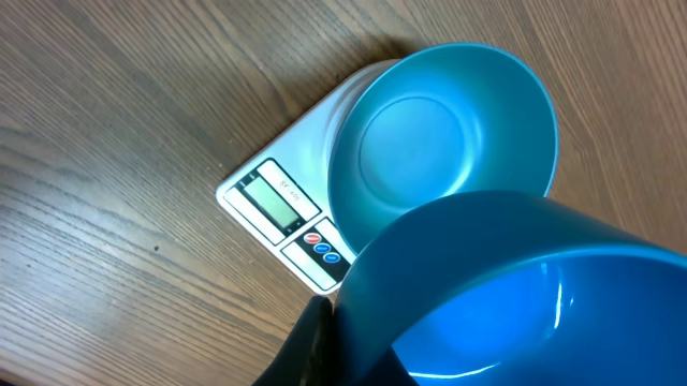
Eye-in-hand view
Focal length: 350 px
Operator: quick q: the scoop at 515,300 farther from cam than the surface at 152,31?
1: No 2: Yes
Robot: 1
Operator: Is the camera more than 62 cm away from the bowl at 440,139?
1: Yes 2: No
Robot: 2
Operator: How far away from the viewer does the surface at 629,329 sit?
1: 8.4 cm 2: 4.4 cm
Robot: 1
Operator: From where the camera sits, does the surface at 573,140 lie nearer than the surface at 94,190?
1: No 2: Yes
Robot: 1
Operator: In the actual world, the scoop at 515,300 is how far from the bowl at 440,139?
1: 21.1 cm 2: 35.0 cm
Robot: 1
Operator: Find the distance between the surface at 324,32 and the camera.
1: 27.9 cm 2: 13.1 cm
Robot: 1
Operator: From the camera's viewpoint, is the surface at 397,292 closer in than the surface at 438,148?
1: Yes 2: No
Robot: 1
